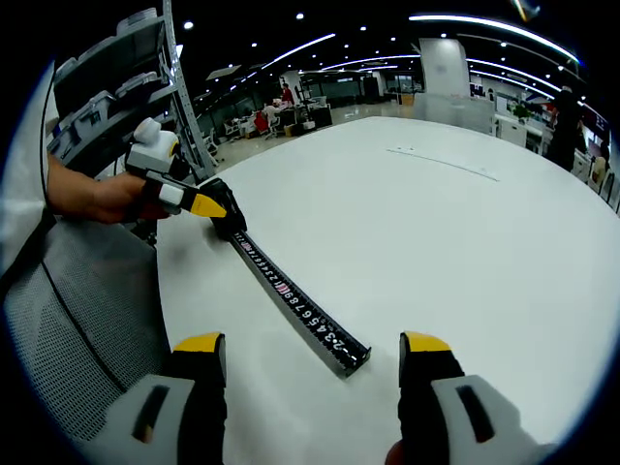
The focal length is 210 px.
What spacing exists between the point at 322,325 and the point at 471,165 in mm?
486

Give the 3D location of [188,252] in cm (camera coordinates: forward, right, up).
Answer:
(29.9, -21.2, -2.2)

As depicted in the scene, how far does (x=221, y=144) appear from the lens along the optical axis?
17.428 feet

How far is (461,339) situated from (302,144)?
0.69 metres

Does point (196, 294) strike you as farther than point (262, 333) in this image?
Yes

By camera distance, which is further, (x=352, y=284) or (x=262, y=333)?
(x=352, y=284)

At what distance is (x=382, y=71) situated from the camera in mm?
4630

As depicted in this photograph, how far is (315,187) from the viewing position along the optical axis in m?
0.38

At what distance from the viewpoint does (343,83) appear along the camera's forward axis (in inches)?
196.96

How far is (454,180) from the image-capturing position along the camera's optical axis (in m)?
0.31

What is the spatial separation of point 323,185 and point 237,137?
6.22 meters

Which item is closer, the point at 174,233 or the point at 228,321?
the point at 228,321

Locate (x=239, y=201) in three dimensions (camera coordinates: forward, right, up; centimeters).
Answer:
(40.0, -15.4, 8.0)

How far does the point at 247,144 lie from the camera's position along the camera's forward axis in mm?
4586

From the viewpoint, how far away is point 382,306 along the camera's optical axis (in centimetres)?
17.1

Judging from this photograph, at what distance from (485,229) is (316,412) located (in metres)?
0.29

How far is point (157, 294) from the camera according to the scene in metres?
0.25

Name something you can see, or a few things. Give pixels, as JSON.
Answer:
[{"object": "grey storage rack", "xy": [117, 68]}]
